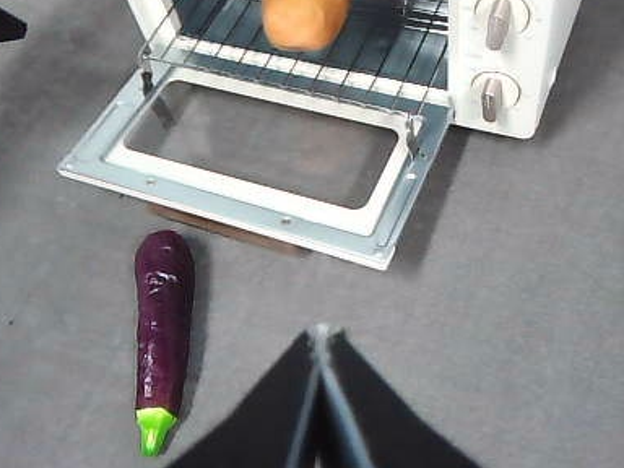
depth of the purple eggplant (meters) = 0.538
breadth of the purple eggplant (meters) = 0.038
length (the purple eggplant) (meters) = 0.162
the orange-brown potato z-depth (meters) = 0.556
